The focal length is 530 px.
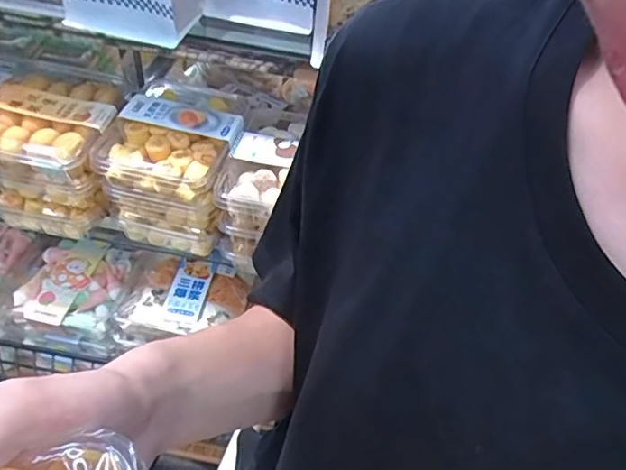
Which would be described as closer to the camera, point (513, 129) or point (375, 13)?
point (513, 129)

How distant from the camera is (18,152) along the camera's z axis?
71.1 cm

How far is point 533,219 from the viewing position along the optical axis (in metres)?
0.199

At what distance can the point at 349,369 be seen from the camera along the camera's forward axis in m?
0.283

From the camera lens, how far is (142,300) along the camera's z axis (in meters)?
0.840

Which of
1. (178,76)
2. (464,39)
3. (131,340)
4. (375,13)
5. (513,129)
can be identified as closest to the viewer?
(513,129)

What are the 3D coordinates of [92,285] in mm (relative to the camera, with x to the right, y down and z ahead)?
(-380, 87, 915)

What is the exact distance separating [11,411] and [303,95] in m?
1.393

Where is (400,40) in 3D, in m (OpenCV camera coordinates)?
(0.045, -0.100, 0.271)

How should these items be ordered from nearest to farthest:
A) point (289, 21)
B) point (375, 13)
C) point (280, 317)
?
point (375, 13) < point (280, 317) < point (289, 21)

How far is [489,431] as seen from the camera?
0.706 ft

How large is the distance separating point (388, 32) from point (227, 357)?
0.696 feet

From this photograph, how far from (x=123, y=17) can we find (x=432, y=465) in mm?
631

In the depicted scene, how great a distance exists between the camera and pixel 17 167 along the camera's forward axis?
0.725 m

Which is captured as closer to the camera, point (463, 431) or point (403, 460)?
point (463, 431)

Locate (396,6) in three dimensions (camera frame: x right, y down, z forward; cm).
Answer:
(4.4, -12.0, 27.8)

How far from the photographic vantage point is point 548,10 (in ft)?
0.717

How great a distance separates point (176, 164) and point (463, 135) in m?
0.541

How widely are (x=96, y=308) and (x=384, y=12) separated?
2.493 feet

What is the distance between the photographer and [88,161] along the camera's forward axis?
73.6cm

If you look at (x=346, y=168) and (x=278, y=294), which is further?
(x=278, y=294)

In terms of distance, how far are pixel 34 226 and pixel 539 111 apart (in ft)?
2.645

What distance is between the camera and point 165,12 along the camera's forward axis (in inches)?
24.89
